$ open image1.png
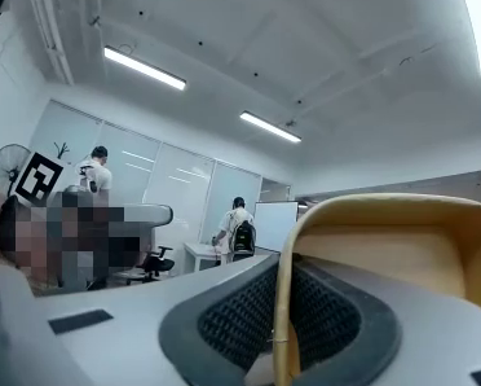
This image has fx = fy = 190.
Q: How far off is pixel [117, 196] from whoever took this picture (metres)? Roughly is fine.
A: 3.3
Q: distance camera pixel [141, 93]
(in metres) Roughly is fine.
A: 3.4
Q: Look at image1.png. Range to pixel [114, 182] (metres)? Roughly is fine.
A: 3.3
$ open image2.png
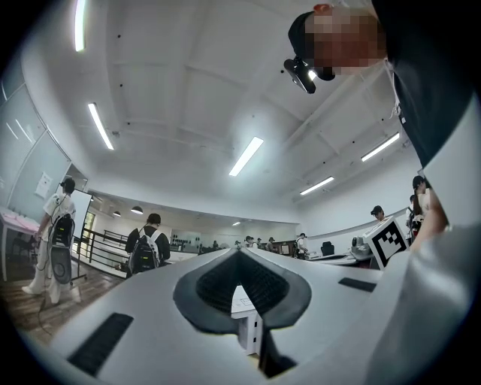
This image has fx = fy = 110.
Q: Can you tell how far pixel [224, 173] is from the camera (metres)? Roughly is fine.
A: 4.0
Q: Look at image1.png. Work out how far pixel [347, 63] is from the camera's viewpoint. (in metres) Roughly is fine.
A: 2.3
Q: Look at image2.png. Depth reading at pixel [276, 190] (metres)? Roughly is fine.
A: 4.7
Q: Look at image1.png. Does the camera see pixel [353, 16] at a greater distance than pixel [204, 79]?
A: no
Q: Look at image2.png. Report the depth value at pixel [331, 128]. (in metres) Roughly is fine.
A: 2.1
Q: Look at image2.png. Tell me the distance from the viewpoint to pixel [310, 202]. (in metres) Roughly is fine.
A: 4.8
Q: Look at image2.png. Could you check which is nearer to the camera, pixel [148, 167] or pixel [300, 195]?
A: pixel [148, 167]
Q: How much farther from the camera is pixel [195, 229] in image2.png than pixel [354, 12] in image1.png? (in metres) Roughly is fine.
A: 3.6
